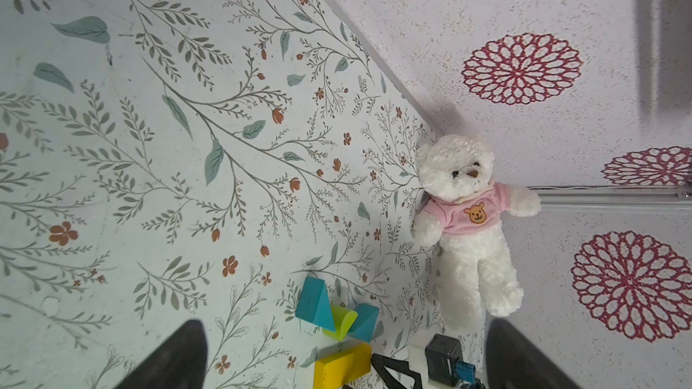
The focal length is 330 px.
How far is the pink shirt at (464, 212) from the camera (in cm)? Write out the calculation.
Real span: about 13.5 cm
Opposite edges: (436, 219), (509, 202)
Span in pixels = sqrt((509 - 436)^2 + (219 - 202)^2) = 75 px
Distance from the camera = focal length * real span / span in pixels = 330 * 13.5 / 75 = 59.4 cm
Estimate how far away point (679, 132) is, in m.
0.557
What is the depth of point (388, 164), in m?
0.520
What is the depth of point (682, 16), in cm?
38.7
